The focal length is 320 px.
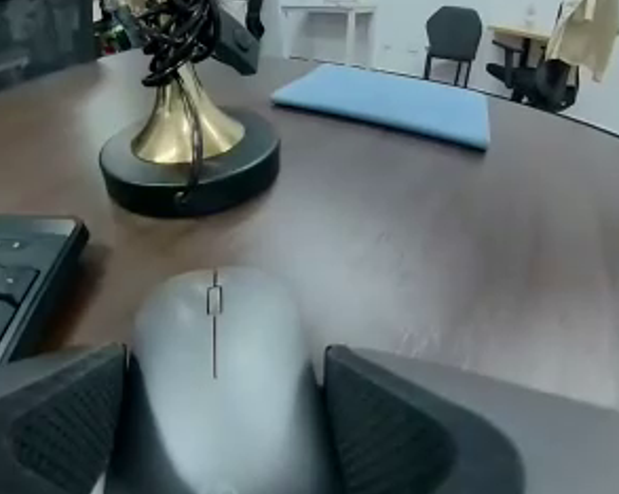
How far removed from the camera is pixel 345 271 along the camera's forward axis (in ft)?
0.52

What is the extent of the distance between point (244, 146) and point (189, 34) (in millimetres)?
78

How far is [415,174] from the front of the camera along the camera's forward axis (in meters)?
0.23

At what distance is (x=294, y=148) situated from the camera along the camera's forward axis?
24.5 cm

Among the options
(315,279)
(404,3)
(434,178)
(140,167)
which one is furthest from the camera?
(404,3)

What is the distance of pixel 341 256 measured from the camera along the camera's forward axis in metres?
0.17

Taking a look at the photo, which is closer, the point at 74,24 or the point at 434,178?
the point at 434,178

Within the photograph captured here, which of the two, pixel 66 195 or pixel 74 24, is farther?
pixel 74 24

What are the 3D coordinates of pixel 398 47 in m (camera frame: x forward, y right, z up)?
(3.152, 1.080, 2.128)

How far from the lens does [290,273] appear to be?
0.506 feet

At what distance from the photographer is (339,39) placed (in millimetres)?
3365

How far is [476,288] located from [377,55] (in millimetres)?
3921

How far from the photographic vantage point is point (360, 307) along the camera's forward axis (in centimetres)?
14.4

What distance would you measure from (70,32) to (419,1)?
3.40m

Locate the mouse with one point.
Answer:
[216,435]

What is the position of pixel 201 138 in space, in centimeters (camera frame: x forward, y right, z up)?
(17.9, -6.4, 6.6)

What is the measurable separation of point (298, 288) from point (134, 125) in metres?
0.19

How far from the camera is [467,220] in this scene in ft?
0.63
